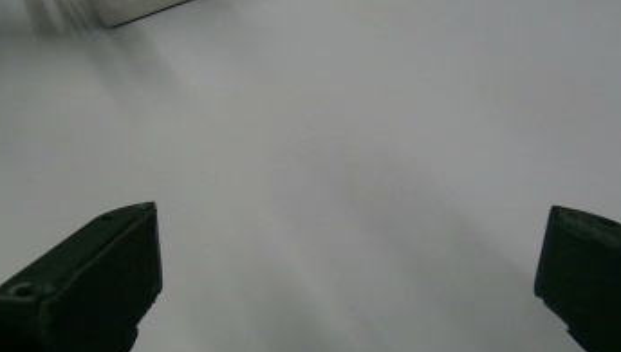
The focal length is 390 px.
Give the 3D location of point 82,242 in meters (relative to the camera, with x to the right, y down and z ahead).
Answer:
(-0.042, 0.012, 0.072)

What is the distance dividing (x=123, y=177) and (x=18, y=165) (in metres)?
0.073

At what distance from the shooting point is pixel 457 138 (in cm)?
21.3

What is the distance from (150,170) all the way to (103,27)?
197 mm

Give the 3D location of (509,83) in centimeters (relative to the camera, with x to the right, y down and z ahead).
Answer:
(12.0, -5.5, 23.8)

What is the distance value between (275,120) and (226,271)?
0.102 meters

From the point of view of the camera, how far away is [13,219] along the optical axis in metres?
0.208

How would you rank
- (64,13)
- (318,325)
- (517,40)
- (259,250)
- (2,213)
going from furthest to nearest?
(64,13), (517,40), (2,213), (259,250), (318,325)

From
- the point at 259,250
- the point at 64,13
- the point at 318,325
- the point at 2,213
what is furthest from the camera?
the point at 64,13

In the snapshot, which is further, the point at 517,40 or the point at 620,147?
the point at 517,40

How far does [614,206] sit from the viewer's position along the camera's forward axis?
0.583ft

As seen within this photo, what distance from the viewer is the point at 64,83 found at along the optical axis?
0.291 metres

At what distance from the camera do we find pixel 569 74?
0.788 feet

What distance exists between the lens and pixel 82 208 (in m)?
0.208

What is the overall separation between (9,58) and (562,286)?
404mm

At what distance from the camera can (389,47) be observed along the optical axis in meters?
0.277

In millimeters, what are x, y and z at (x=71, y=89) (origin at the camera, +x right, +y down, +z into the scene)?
(-174, -63, 285)

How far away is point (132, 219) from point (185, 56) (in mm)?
248

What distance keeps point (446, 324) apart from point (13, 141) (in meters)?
0.277

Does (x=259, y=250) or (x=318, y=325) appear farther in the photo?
(x=259, y=250)

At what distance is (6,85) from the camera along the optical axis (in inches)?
11.66

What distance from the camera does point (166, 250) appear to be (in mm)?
185
